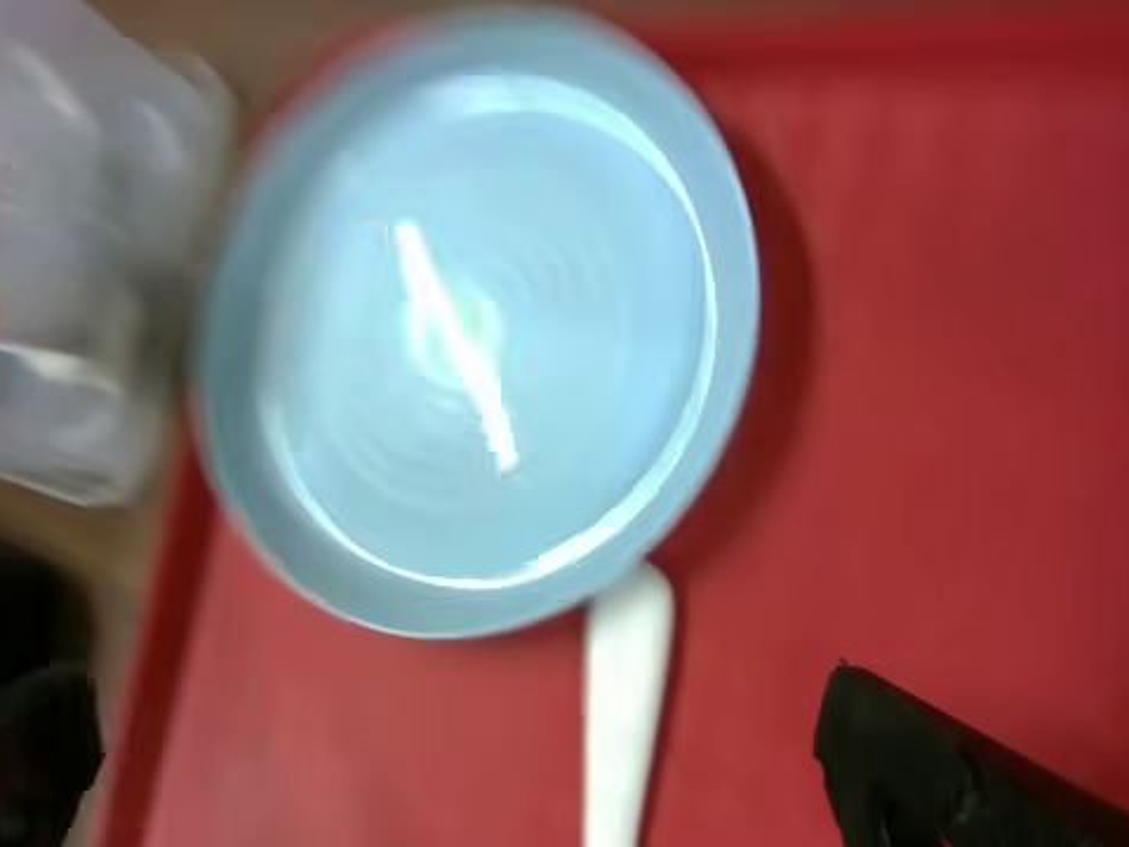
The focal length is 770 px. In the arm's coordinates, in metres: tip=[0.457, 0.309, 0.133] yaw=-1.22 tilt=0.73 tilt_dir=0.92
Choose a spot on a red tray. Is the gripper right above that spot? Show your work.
Red tray: at (946, 530)
Going straight down, the gripper lands at: (651, 626)
Gap right in the picture ≈ 0.069 m
Gap up in the picture ≈ 0.025 m
Picture right, in the arm's axes = (cos(yaw), sin(yaw)) = (cos(-1.22), sin(-1.22)) = (0.344, -0.939)
Picture up, in the arm's axes = (-sin(yaw), cos(yaw)) = (0.939, 0.344)
Move = gap right × picture right + gap up × picture up = 0.069 × (0.344, -0.939) + 0.025 × (0.939, 0.344) = (0.047, -0.056) m
New position = tip + move = (0.457, 0.309) + (0.047, -0.056) = (0.504, 0.253) m
Length of the move = √(0.047² + (-0.056)²) = 0.073 m
Lined up (within 0.02 m)? 0.073 ≥ 0.02, so no
